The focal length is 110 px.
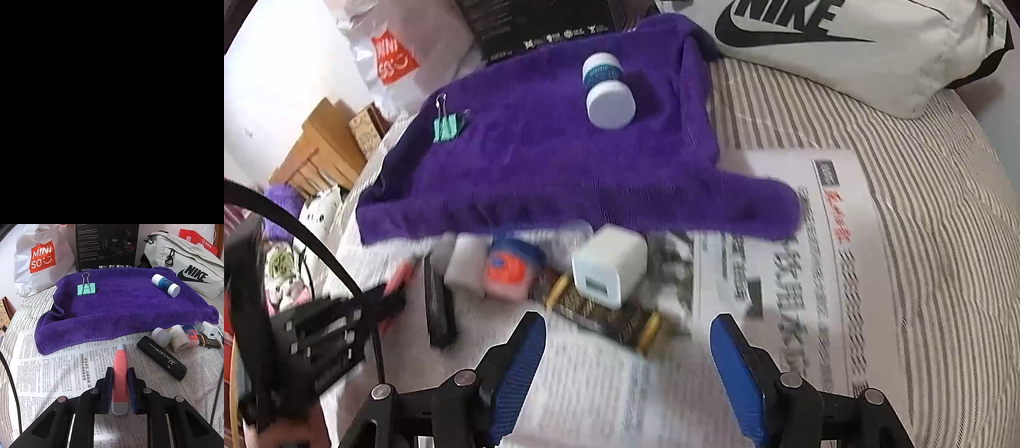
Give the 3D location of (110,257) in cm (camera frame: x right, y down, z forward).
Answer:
(-1.1, -28.1, 30.4)

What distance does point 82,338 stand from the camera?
14.6 centimetres

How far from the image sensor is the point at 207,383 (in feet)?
0.320

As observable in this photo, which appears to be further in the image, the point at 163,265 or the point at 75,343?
the point at 163,265

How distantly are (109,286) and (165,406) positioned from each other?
26.3cm

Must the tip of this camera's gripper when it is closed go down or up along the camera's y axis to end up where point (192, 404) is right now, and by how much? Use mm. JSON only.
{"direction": "down", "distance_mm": 42}

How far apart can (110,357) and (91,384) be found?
0.044m

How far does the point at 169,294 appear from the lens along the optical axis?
22.4cm

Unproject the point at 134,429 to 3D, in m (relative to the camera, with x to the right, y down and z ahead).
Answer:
(0.021, 0.098, 0.077)

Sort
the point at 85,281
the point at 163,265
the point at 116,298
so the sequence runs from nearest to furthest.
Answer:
the point at 116,298 → the point at 85,281 → the point at 163,265

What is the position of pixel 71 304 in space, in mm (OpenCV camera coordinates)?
(-85, -66, 202)

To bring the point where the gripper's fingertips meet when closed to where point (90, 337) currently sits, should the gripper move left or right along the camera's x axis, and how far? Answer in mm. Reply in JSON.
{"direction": "left", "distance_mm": 39}

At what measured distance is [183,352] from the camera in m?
0.138

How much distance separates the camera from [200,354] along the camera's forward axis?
13.2 cm

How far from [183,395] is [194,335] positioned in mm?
96

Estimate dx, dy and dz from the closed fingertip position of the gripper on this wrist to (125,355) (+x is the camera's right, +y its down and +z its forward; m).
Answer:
(0.008, -0.020, 0.002)

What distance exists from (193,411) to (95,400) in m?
0.071

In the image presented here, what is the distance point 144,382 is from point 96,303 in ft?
0.560

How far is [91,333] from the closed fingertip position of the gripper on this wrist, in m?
0.063

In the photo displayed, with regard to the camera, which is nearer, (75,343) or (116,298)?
(75,343)

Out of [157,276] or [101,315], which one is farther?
[157,276]

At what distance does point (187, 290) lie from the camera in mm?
219

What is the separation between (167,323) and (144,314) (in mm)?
51

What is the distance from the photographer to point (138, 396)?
0.220 feet

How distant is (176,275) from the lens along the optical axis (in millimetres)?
273

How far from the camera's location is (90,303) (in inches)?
8.02

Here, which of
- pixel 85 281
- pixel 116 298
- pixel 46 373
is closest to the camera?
pixel 46 373
